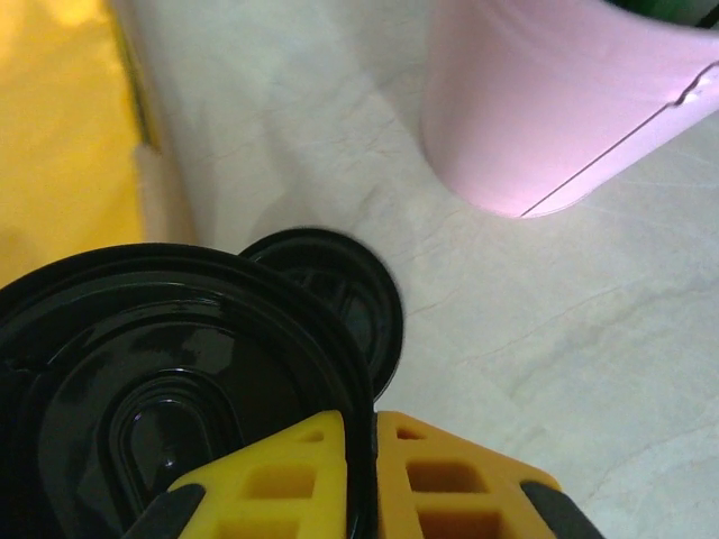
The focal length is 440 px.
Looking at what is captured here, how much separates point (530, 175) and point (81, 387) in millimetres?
156

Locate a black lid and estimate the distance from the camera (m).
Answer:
(147, 372), 0.100 m

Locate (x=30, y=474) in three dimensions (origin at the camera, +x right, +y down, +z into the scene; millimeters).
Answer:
(-70, 44, 94)

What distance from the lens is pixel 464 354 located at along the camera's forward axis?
227 mm

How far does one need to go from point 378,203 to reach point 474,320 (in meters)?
0.080

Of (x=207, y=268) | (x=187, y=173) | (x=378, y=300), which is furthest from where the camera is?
(x=187, y=173)

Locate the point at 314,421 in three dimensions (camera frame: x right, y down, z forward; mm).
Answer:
(-8, 29, 84)

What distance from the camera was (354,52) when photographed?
248mm

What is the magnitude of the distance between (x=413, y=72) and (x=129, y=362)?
212 millimetres

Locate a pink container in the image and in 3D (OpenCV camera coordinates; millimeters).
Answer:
(562,101), at (52, -42, 109)

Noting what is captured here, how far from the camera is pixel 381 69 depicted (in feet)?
0.805

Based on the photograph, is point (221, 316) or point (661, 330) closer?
point (221, 316)

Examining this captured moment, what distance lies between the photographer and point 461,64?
0.441 ft

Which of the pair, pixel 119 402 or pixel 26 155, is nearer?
pixel 119 402

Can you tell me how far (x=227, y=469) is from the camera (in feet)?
0.220

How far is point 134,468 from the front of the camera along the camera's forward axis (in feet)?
0.327

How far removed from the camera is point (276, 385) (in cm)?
10.2

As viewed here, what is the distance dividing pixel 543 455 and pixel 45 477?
20.9 cm

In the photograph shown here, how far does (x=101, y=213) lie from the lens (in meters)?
0.216
